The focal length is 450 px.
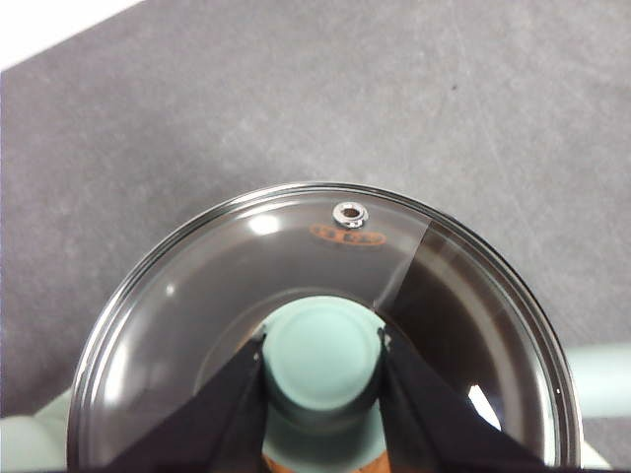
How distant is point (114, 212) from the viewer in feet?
1.12

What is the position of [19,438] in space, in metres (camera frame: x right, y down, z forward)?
(-0.134, 0.089, 0.197)

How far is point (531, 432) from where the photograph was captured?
0.15 meters

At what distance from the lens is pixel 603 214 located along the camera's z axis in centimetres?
35.6

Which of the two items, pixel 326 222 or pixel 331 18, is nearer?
pixel 326 222

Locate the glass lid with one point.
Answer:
(198, 297)

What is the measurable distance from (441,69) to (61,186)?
34.2 centimetres

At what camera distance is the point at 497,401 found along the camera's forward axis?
0.16m

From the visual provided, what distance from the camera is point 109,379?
15.7 centimetres

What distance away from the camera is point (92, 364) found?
156 millimetres

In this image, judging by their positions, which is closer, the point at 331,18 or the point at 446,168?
the point at 446,168

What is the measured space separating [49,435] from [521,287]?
0.692ft

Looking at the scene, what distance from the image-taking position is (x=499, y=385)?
0.536 ft

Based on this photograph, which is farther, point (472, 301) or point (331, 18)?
point (331, 18)

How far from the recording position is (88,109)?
0.39m

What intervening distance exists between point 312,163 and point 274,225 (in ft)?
0.62

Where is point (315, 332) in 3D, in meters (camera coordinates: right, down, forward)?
(-0.002, 0.024, 0.114)

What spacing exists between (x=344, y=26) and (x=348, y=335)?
0.40m
